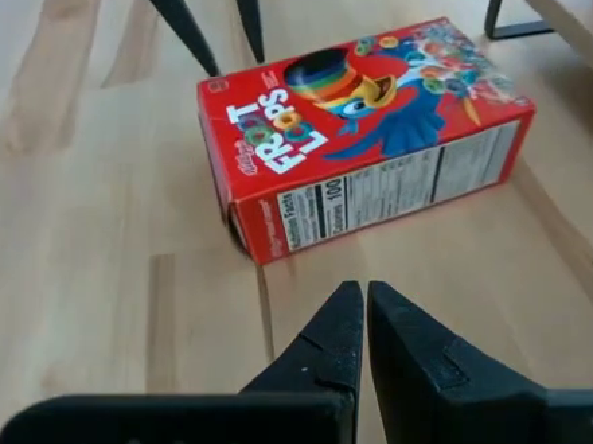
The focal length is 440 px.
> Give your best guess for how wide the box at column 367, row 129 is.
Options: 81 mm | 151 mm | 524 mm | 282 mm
81 mm
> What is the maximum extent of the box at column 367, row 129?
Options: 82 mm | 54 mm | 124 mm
124 mm
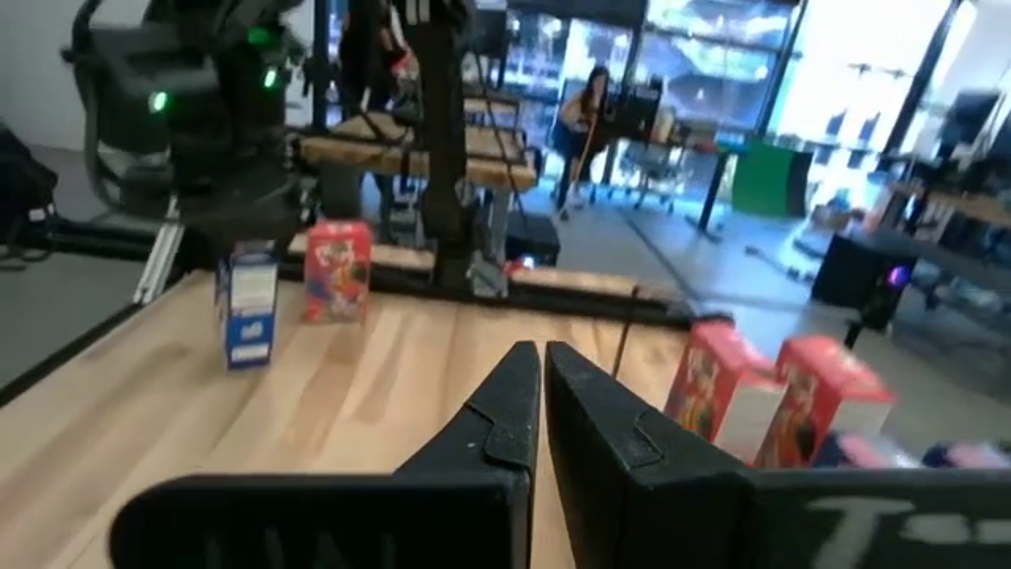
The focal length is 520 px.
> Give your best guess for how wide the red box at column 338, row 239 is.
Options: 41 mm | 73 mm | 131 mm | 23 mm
73 mm
